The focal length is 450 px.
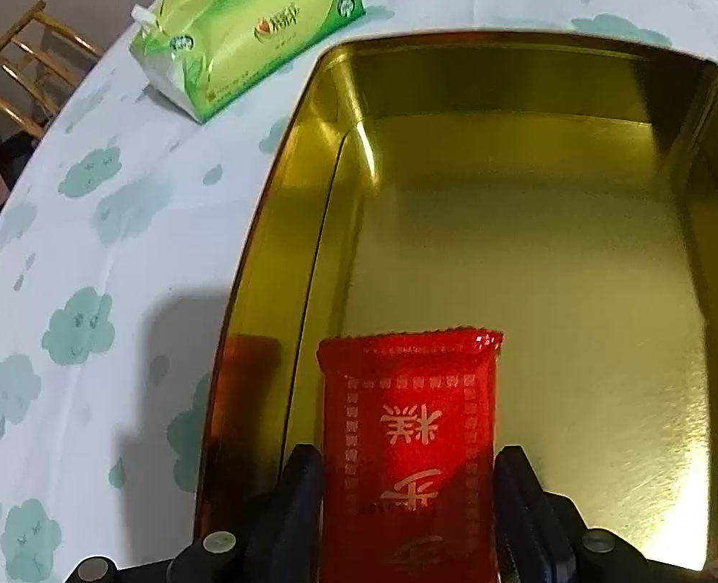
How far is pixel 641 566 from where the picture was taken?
0.056 meters

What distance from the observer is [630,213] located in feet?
0.510

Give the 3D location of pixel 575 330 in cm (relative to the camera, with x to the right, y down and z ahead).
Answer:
(7.5, 1.2, 14.1)

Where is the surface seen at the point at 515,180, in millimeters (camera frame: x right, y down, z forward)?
(64, -48, 174)

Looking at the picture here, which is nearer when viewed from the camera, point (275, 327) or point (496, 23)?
point (275, 327)

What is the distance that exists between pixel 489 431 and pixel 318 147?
123mm

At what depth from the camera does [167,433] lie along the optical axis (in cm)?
16.4

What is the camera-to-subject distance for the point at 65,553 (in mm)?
151

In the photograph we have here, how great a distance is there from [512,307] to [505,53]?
0.345ft

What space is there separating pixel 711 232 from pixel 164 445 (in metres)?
0.243

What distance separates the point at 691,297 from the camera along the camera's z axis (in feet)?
0.440

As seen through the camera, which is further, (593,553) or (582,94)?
(582,94)

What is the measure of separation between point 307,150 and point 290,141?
15 mm

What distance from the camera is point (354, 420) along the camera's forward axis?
0.427 ft

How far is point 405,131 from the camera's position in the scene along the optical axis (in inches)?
7.75

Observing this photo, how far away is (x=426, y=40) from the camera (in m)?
0.160

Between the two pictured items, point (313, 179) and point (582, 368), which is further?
point (313, 179)

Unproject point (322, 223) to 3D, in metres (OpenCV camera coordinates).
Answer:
(-0.015, -0.028, 0.180)

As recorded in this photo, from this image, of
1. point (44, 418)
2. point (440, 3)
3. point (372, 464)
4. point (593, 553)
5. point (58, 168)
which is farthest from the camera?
point (58, 168)

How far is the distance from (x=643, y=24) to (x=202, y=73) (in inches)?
10.96

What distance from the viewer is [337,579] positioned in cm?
11.0

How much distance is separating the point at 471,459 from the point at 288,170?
10.9 centimetres

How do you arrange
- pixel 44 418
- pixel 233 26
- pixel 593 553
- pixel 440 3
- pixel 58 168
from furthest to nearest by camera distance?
pixel 58 168 → pixel 440 3 → pixel 233 26 → pixel 44 418 → pixel 593 553
